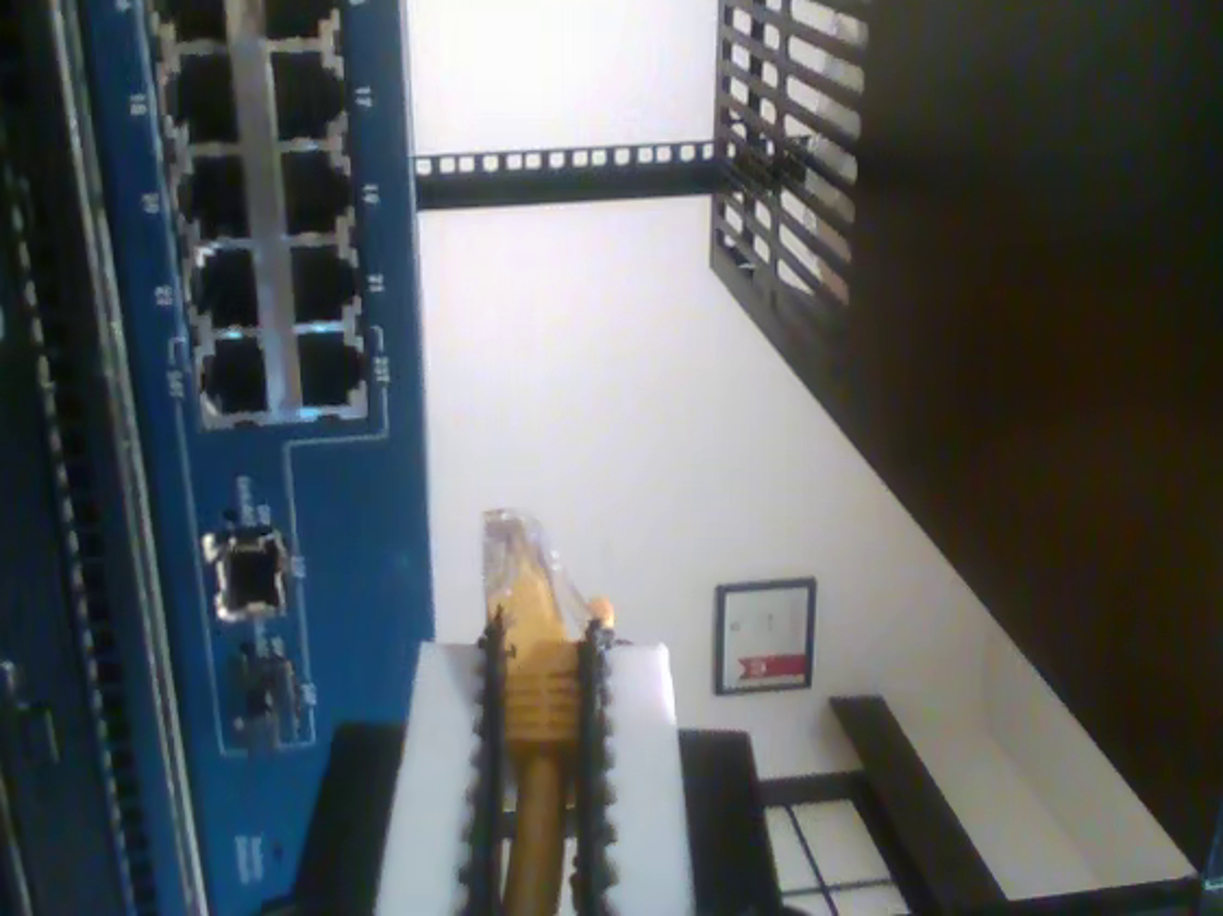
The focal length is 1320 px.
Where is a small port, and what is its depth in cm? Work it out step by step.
Location: (314, 186)
Endpoints: (316, 151), (316, 231)
Size in the image = 231 - 151 = 80 px
Physical size ~ 1.2 cm
Distance = focal length * physical size / size in the image = 1320 * 1.2 / 80 = 19.8 cm
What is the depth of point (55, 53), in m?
0.17
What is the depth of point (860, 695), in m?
4.30
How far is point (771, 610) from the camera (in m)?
4.08
